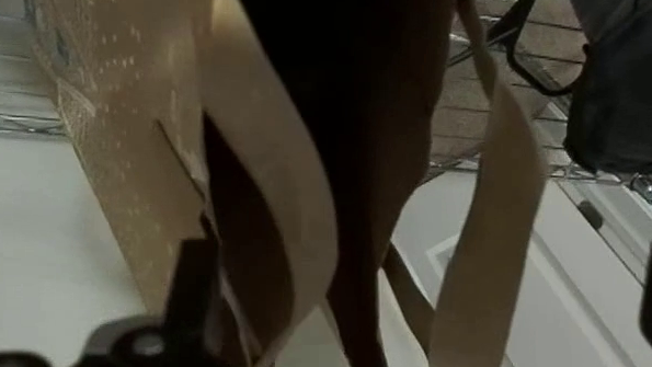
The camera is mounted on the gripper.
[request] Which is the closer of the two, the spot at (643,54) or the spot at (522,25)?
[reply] The spot at (643,54).
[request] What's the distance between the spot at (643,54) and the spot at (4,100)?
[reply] 49.7 cm.
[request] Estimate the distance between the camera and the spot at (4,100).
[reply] 65.4 cm.
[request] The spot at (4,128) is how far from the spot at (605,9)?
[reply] 46.2 cm.
